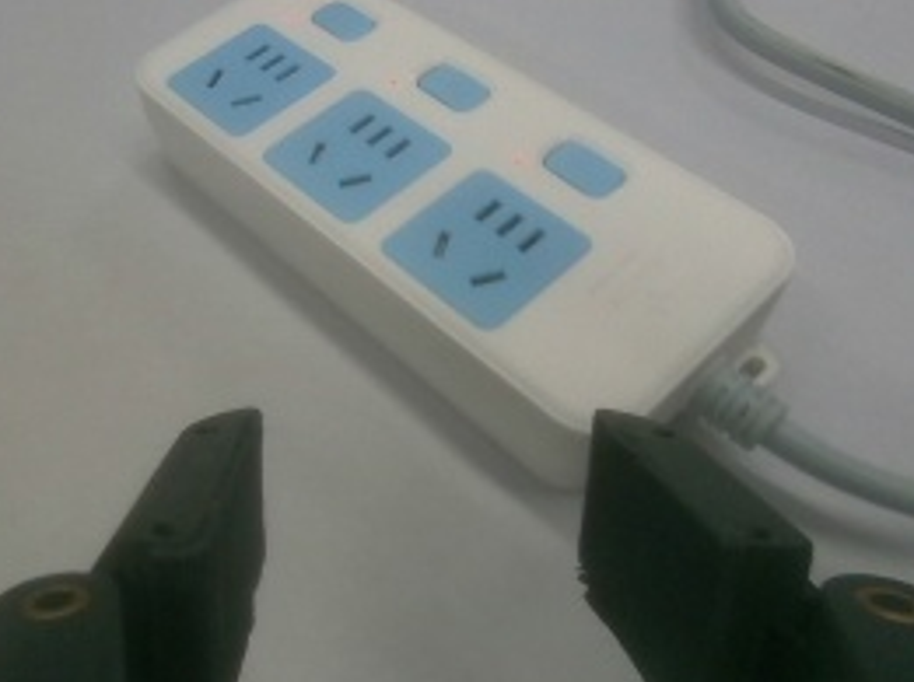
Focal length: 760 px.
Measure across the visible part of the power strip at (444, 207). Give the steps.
True size ≈ 7.3 cm
Edges: (353, 314), (544, 91)
Size in the image = sqrt((544 - 353)^2 + (314 - 91)^2) = 294 px
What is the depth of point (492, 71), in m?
0.193
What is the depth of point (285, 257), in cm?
19.8
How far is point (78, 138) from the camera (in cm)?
23.7
